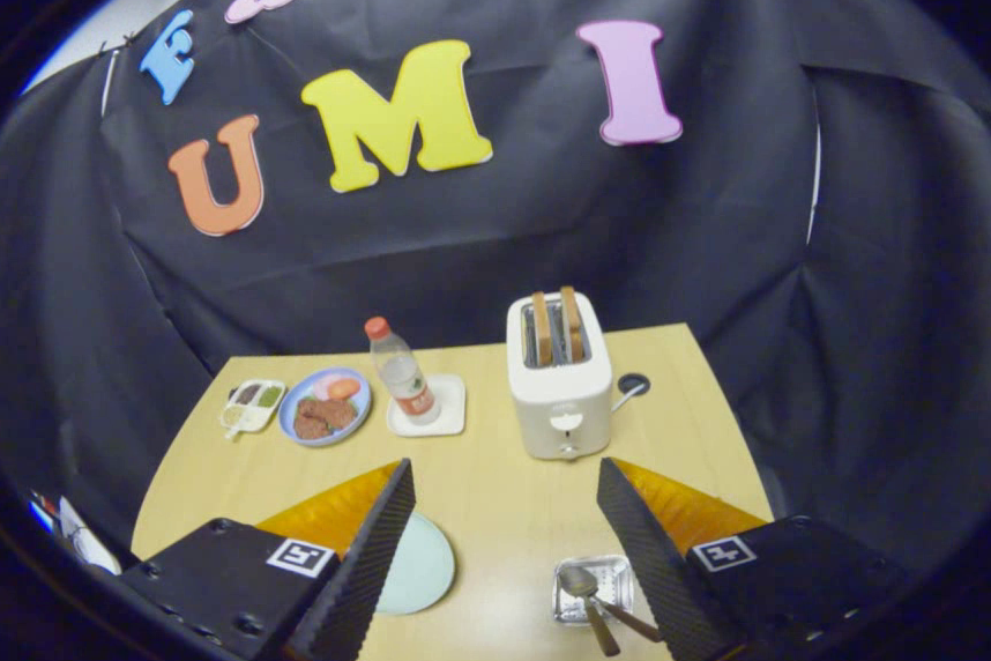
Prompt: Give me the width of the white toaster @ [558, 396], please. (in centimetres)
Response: 12.0

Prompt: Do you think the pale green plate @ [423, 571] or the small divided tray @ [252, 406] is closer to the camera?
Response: pale green plate

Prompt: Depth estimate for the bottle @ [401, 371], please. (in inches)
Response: 19.7

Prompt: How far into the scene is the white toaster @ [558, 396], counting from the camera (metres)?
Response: 0.398

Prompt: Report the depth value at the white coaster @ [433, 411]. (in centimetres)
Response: 57.9

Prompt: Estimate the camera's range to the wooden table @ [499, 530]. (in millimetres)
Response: 396

